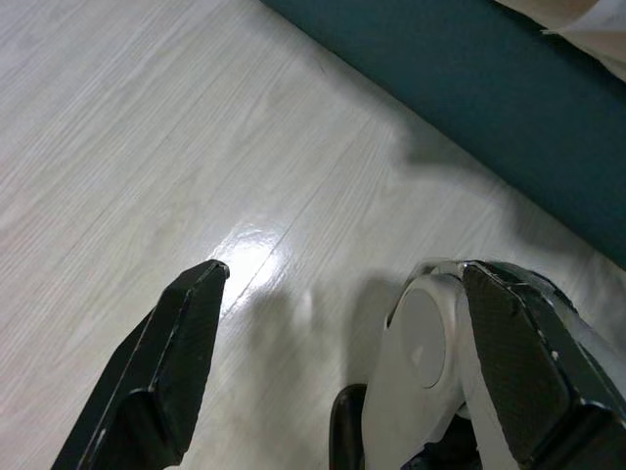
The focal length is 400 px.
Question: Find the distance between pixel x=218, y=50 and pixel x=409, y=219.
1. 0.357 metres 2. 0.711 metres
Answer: 1

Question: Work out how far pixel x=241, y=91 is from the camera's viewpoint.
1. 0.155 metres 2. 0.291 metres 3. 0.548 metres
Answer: 3

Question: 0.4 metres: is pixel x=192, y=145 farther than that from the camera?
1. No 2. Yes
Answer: 2

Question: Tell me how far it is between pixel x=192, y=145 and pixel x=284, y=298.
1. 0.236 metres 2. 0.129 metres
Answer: 1

